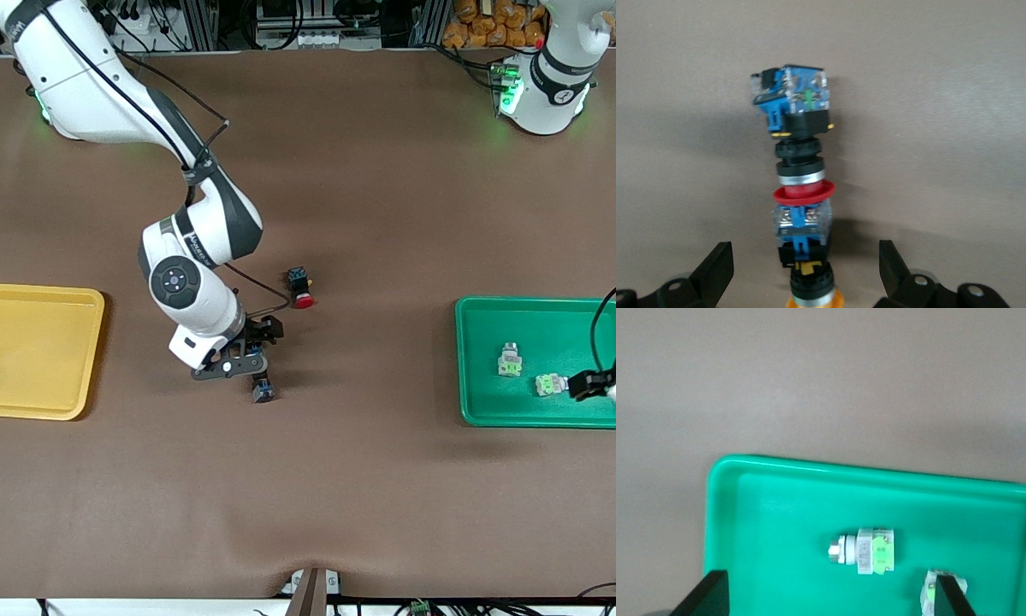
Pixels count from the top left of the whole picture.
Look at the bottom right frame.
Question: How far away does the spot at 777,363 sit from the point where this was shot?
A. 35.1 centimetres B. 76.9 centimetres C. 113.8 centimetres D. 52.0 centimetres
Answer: A.

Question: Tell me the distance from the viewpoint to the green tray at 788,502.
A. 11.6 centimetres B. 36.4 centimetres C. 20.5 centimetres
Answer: B.

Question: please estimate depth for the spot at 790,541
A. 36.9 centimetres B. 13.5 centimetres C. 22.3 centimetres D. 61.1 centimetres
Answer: A.

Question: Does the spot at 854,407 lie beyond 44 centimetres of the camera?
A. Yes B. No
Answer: B.

